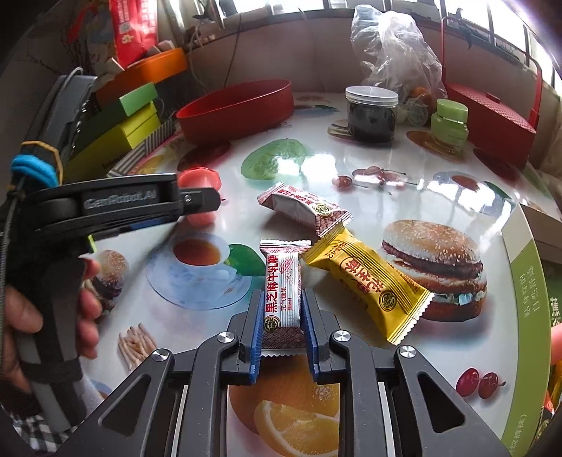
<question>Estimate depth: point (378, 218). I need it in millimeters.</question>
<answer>158 mm</answer>
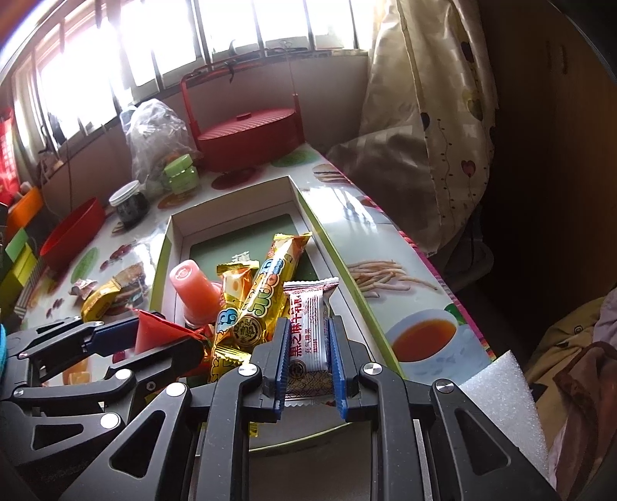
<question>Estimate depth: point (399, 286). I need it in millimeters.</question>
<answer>172 mm</answer>
